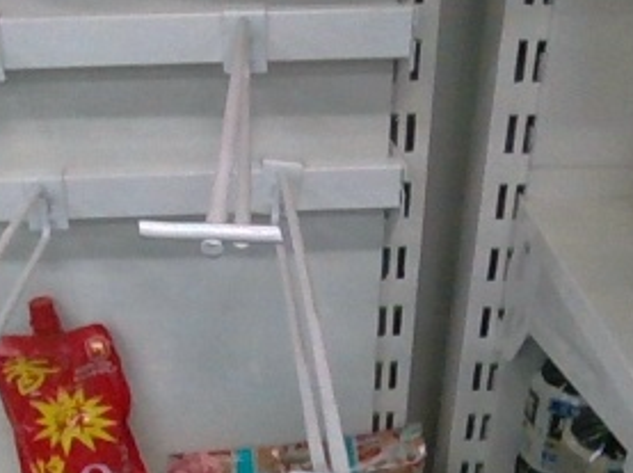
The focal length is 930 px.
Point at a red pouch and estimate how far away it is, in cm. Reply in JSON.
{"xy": [58, 378], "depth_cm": 65.7}
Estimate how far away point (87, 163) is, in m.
0.582
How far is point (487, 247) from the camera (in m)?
0.652
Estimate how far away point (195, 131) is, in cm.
57.9
